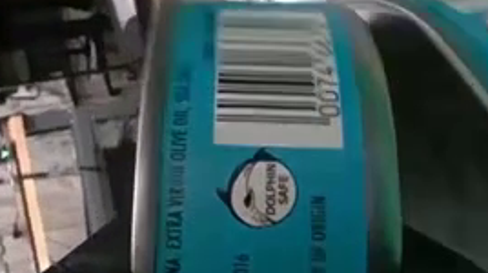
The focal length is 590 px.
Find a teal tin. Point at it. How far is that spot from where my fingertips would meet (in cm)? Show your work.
Where the fingertips would meet: at (254, 215), depth ≈ 11.0 cm
Teal tin: at (270, 199), depth ≈ 7.4 cm
Forward = object depth − fingertip depth = 7.4 − 11.0 = -3.6 cm
Right of the fingertips ≈ -0.1 cm
Down from the fingertips ≈ -0.8 cm
Total distance = √(forward² + right² + down²) = √((-3.6)² + (-0.1)² + (-0.8)²) = 3.7 cm
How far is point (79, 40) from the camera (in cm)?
357.1
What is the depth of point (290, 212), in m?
0.07
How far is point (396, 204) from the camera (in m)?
0.07
